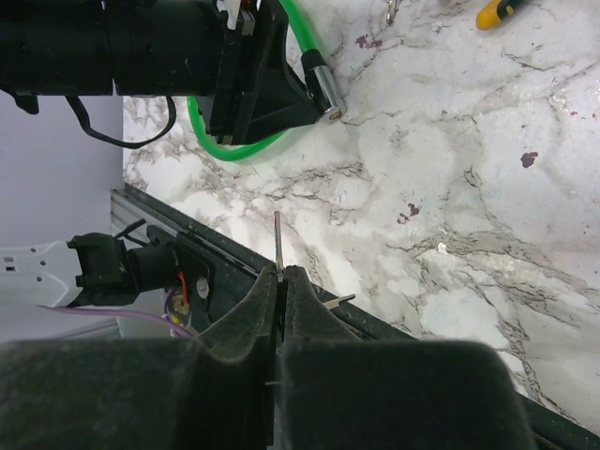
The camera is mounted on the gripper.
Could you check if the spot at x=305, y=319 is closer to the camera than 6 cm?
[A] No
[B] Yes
A
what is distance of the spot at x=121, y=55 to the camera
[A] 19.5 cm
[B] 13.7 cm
A
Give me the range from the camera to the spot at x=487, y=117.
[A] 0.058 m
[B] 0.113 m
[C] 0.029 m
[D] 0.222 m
D
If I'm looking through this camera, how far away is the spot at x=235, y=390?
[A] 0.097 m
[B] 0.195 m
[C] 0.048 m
C
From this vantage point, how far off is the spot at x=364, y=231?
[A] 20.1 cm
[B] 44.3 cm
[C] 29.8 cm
C
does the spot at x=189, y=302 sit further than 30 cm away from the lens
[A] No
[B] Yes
B
